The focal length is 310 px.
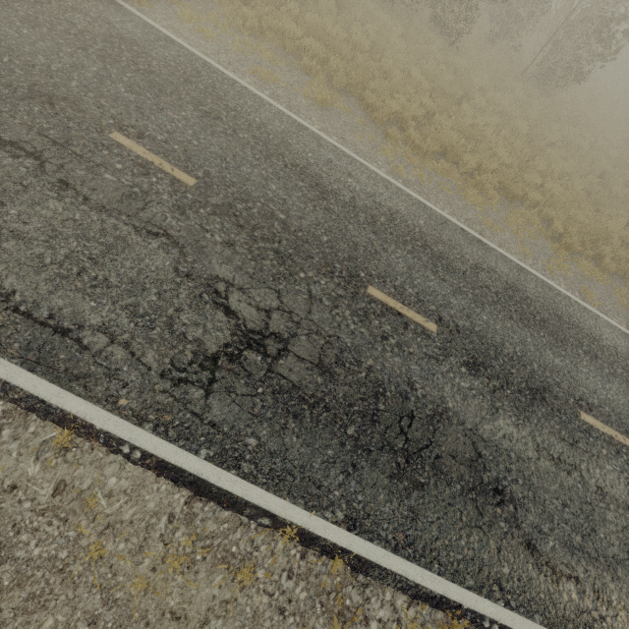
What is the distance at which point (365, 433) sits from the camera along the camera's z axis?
177 inches

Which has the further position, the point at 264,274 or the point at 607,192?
the point at 607,192

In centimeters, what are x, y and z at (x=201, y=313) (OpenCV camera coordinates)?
(-157, -2, 439)

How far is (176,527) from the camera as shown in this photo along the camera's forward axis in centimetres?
344

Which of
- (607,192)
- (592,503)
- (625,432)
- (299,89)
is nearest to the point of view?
(592,503)

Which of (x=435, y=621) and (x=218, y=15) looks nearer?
(x=435, y=621)

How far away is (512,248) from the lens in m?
8.66

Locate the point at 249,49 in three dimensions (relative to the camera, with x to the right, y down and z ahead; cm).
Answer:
(-174, -704, 836)

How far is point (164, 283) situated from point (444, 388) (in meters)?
4.70

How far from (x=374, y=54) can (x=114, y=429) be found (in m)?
13.6

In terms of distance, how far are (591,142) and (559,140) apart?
230cm

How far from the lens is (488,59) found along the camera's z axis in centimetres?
1504

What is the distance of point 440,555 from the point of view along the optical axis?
4.17m

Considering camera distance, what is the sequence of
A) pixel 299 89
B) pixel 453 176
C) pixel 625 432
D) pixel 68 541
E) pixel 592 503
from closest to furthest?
1. pixel 68 541
2. pixel 592 503
3. pixel 625 432
4. pixel 299 89
5. pixel 453 176

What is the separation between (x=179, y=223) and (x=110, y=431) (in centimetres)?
304

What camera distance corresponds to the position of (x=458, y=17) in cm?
1325

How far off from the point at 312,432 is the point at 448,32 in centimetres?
1830

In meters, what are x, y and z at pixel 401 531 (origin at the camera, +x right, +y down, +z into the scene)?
(1.14, 2.84, 4.12)

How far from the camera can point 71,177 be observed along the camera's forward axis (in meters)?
4.56

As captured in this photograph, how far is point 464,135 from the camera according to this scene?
10922 millimetres

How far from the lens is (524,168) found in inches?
429

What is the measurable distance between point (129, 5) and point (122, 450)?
9454 millimetres

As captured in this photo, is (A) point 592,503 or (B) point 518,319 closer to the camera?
(A) point 592,503
